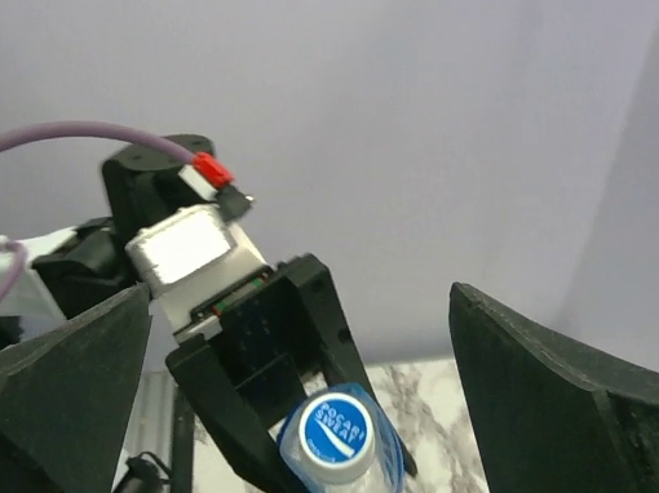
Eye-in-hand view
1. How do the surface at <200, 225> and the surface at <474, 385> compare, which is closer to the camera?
the surface at <474, 385>
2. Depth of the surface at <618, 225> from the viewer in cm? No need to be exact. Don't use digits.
eighty-five centimetres
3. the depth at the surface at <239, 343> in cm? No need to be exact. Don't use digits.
twenty-seven centimetres
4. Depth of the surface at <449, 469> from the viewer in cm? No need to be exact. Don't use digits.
seventy-six centimetres
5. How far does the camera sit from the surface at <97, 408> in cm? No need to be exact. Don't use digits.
eleven centimetres
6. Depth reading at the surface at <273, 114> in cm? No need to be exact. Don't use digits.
sixty-seven centimetres
